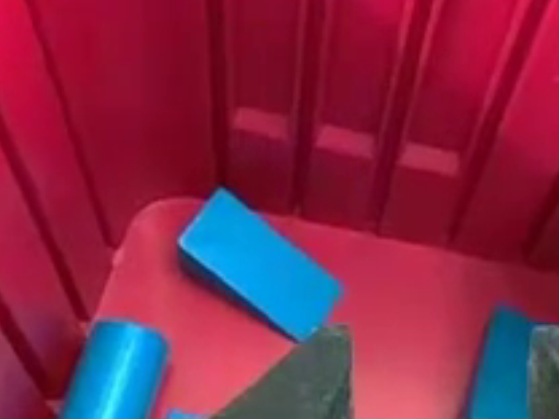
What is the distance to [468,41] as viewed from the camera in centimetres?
26.6

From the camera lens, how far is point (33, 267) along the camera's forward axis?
0.925 feet

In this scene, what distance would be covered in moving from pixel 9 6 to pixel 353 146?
0.141 m

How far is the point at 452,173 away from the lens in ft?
1.062

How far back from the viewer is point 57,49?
261 mm

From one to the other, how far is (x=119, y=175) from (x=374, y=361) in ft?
0.407

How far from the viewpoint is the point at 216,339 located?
0.351 m

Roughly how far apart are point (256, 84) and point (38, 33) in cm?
8.7

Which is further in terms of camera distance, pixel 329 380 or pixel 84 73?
pixel 84 73

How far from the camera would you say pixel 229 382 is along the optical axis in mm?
342

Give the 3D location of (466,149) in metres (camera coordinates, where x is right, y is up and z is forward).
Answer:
(0.067, 0.022, 0.308)

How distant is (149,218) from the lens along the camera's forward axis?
1.230 feet

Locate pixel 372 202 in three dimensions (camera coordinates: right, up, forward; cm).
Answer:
(3.9, 0.3, 35.5)

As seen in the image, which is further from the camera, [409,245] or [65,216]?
[409,245]

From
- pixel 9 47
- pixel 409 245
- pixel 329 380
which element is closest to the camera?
pixel 329 380

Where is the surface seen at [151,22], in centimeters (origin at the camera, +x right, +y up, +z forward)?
(-4.1, 6.0, 28.7)

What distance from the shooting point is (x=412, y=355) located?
34.9cm

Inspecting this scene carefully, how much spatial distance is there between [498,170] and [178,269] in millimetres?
138

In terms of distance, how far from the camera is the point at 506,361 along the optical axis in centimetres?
33.0

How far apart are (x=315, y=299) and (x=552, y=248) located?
10.0 centimetres

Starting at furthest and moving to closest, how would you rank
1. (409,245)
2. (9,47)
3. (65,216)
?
(409,245)
(65,216)
(9,47)

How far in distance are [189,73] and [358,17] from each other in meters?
0.070

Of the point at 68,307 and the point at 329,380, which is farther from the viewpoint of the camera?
the point at 68,307
